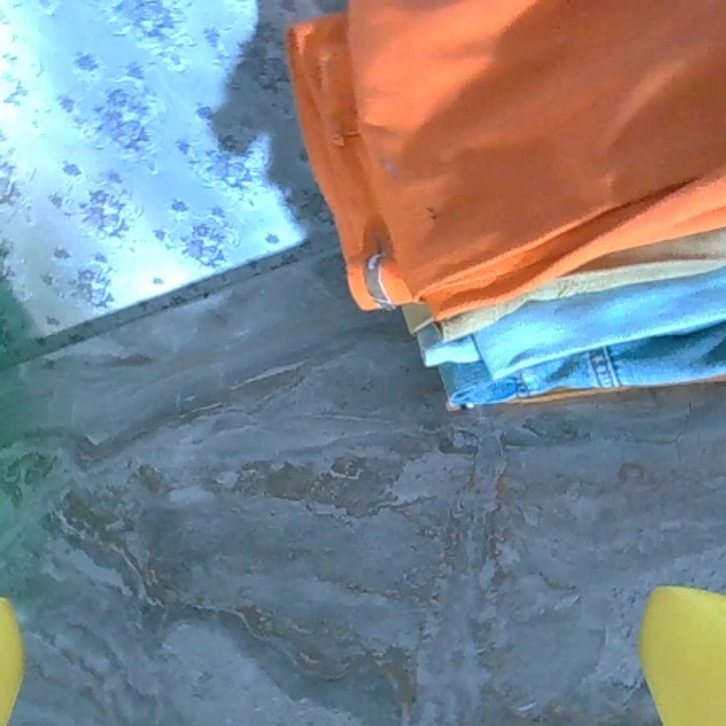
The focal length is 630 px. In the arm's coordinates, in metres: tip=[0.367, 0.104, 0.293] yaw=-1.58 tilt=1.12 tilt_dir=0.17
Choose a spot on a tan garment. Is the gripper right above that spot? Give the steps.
Tan garment: pixel (709, 253)
Going straight down, the gripper lands: below the picture
Error right in the picture ≈ 0.137 m
Error up in the picture ≈ 0.200 m
Picture right, in the arm's axes = (cos(yaw), sin(yaw)) = (cos(-1.58), sin(-1.58)) = (-0.009, -1.000)
Picture up, in the arm's axes = (-sin(yaw), cos(yaw)) = (1.000, -0.009)
Move = error right · picture right + error up · picture up = 0.137 · (-0.009, -1.000) + 0.200 · (1.000, -0.009) = (0.199, -0.139) m
Goal = tip + move = (0.367, 0.104) + (0.199, -0.139) = (0.566, -0.035) m
Distance to move = √(0.199² + (-0.139)²) = 0.243 m
Lined up (within 0.02 m)? 0.243 ≥ 0.02, so no
